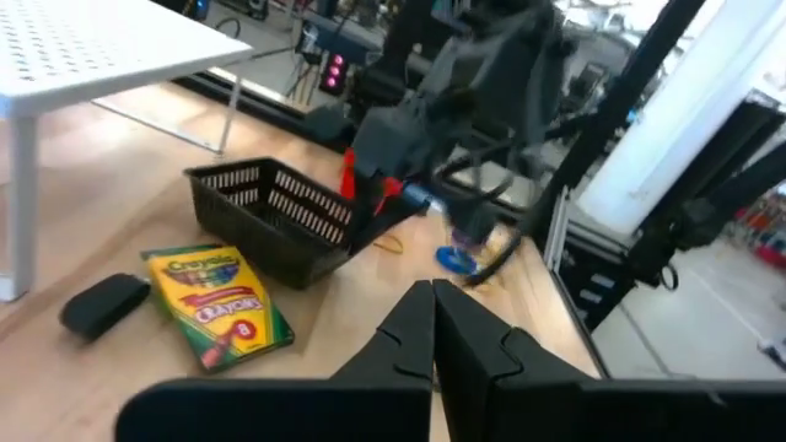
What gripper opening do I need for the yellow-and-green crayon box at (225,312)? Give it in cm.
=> roughly 6.9 cm
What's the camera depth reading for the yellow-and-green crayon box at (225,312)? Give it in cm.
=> roughly 28.3 cm
